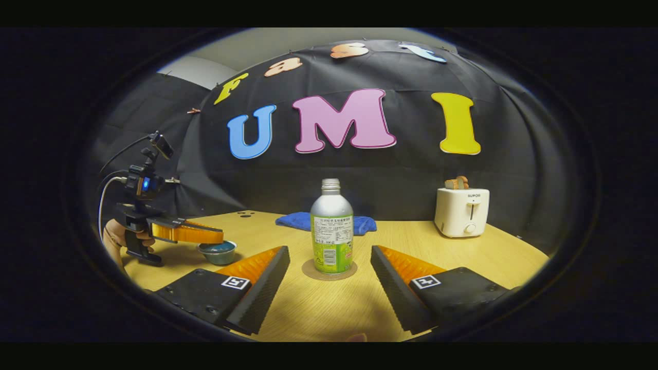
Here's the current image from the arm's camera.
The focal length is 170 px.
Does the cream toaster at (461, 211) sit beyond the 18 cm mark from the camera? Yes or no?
yes
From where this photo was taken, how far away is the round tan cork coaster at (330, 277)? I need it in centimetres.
Approximately 25 cm.
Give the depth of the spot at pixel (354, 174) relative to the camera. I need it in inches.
Close to 22 in.
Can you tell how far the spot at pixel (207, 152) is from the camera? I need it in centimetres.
63 cm.
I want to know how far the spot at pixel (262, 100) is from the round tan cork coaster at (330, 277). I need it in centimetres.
It comes to 78 cm.
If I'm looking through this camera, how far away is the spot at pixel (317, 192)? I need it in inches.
Approximately 25 in.
